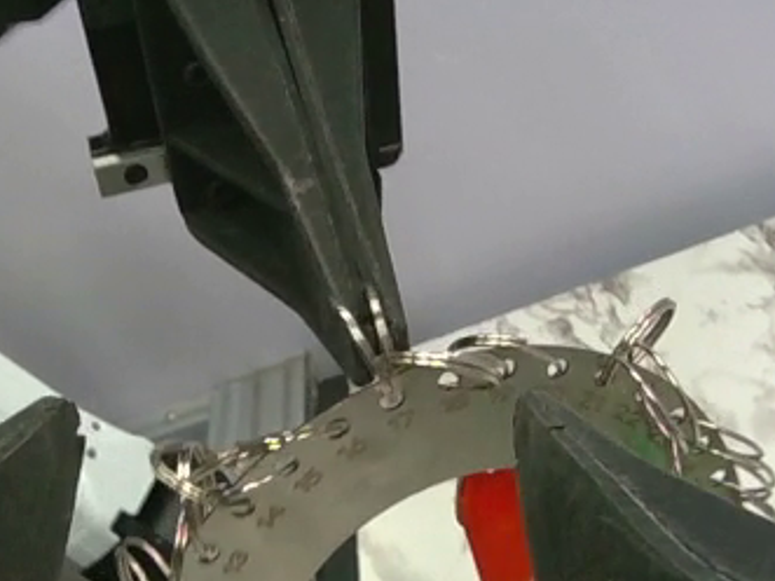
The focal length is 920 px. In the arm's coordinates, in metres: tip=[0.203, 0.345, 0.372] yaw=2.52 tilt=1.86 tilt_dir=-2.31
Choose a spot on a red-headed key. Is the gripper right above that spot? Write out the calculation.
Red-headed key: at (502, 549)
Where the gripper would land: below the picture
Gap right in the picture ≈ 0.023 m
Gap up in the picture ≈ 0.004 m
Picture right, in the arm's axes = (cos(yaw), sin(yaw)) = (cos(2.52), sin(2.52)) = (-0.813, 0.582)
Picture up, in the arm's axes = (-sin(yaw), cos(yaw)) = (-0.582, -0.813)
Move = gap right × picture right + gap up × picture up = 0.023 × (-0.813, 0.582) + 0.004 × (-0.582, -0.813) = (-0.021, 0.010) m
New position = tip + move = (0.203, 0.345) + (-0.021, 0.010) = (0.182, 0.355) m
Length of the move = √((-0.021)² + 0.010²) = 0.023 m
Lined up (within 0.02 m)? 0.023 ≥ 0.02, so no
